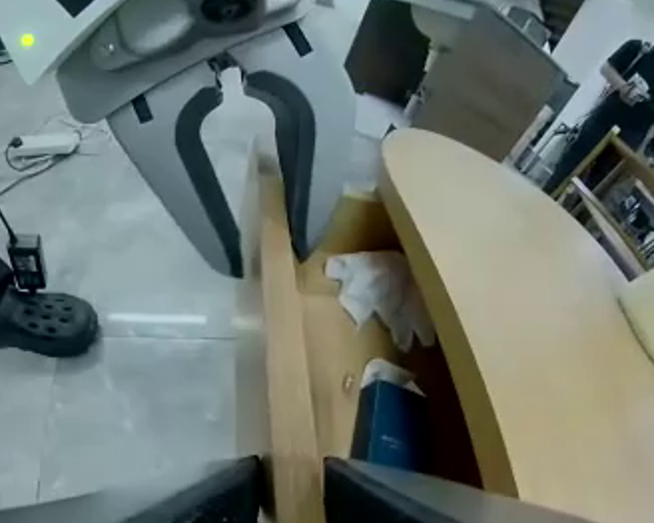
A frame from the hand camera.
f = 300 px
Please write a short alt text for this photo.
A robot gripper reaches over an open wooden drawer holding a white cloth-like item and a blue object.
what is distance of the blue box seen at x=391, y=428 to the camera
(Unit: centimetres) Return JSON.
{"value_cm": 16.2}
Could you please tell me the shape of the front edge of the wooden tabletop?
Curved and rounded
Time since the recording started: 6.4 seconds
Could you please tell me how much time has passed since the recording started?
6.4 seconds
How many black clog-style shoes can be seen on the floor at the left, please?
There is one black clog-style shoe on the floor at the left.
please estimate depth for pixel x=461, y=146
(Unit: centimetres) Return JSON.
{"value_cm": 37.5}
